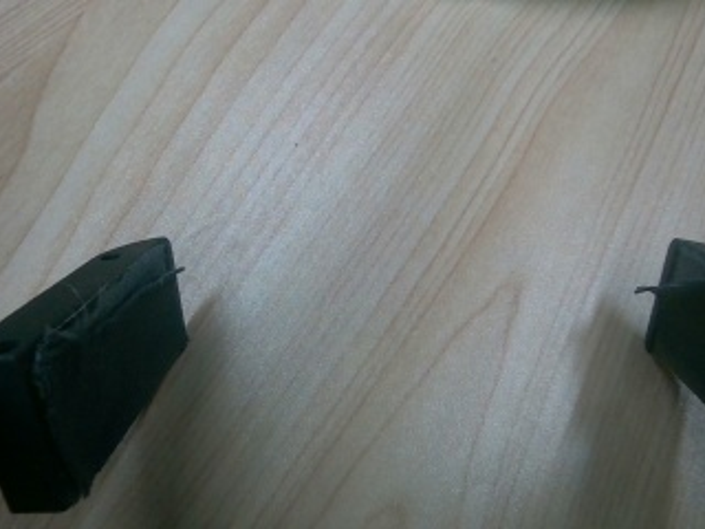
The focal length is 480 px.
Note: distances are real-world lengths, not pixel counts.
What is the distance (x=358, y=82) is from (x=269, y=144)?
2.8cm

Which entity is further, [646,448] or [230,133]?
[230,133]

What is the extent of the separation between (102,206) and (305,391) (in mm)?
63

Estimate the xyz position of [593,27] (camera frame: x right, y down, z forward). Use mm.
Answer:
(66, -65, 127)

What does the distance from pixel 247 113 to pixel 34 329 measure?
0.076m

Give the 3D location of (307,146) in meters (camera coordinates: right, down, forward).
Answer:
(-0.011, -0.028, 0.115)

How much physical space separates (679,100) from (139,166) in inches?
5.30

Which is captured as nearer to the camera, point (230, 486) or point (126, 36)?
point (230, 486)

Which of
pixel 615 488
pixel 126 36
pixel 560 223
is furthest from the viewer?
pixel 126 36

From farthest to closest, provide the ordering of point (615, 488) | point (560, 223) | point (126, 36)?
point (126, 36) > point (560, 223) > point (615, 488)

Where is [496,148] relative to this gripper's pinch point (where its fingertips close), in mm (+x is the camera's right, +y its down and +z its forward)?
(19, -30, 2)

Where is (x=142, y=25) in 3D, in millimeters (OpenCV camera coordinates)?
(-57, -65, 133)

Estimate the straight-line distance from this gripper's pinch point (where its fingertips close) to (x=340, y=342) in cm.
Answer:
2.7

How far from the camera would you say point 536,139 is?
4.47 inches

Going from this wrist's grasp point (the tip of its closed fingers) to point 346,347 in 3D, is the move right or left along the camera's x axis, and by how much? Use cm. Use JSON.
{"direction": "left", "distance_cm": 1.7}

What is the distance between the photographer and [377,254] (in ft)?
0.341

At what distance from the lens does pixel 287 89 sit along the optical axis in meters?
0.122

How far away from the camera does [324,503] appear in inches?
3.40

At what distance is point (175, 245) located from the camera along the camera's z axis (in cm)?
10.7

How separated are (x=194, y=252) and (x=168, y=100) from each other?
1.72 inches

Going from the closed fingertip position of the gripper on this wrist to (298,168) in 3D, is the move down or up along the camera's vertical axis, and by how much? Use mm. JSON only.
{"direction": "up", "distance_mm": 24}

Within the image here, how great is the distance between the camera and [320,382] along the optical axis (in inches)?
3.71

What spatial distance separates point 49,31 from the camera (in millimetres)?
134

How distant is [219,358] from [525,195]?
0.248 feet

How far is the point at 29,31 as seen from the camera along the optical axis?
13.4cm

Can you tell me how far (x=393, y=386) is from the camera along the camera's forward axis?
0.306 feet

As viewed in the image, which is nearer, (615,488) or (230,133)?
(615,488)
